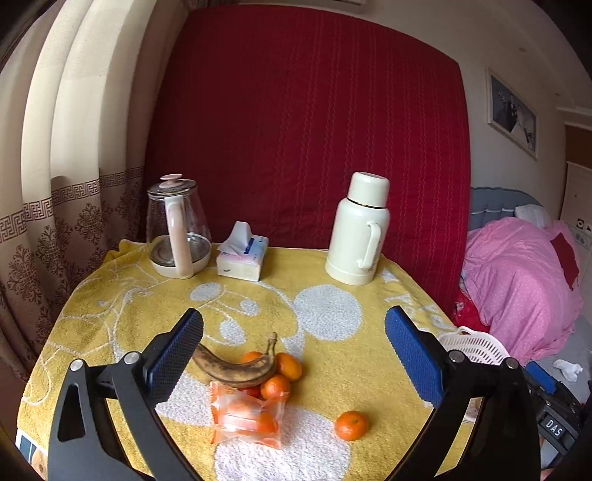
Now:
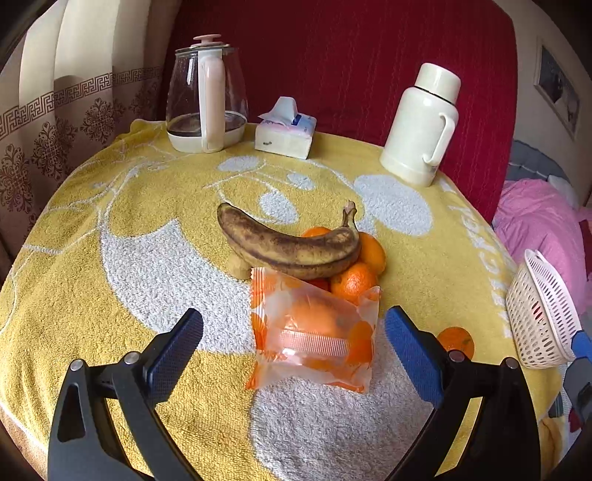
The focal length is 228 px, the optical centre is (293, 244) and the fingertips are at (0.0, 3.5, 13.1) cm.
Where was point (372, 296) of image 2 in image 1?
[277, 398]
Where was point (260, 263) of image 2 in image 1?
[215, 379]
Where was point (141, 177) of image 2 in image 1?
[134, 303]
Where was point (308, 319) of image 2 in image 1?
[237, 410]
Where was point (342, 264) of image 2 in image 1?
[262, 379]
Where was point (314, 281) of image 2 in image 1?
[246, 388]
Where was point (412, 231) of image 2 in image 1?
[338, 336]
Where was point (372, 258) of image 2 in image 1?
[287, 371]
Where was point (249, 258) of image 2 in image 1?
[208, 375]
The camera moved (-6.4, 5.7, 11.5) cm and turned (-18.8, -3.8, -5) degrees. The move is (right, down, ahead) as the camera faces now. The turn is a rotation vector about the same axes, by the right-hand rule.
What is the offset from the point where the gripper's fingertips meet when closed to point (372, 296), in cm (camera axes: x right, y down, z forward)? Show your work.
Match in image 1: (277, 398)
Lens distortion: too large to triangulate
Depth by eye ≈ 13.6 cm
Right of the camera ≈ 5.0 cm
Down from the camera ≈ 3.3 cm
Offset = (right, down, depth) − fingertips = (5.0, 3.3, 13.6) − (0.0, 3.5, 13.1) = (5.0, -0.2, 0.5) cm
Would closing now pinch that exact spot? no
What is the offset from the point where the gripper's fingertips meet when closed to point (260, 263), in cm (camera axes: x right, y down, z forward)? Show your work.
Match in image 1: (215, 379)
Lens distortion: too large to triangulate
Depth by eye ≈ 14.9 cm
Right of the camera = (x − centre x) × depth / focal length = (260 − 293) × 14.9 / 228 = -2.2 cm
Down from the camera = (y − centre y) × depth / focal length = (263 − 244) × 14.9 / 228 = 1.2 cm
Offset = (right, down, depth) − fingertips = (-2.2, 1.2, 14.9) − (0.0, 3.5, 13.1) = (-2.2, -2.3, 1.8) cm
Would closing now pinch that exact spot? no
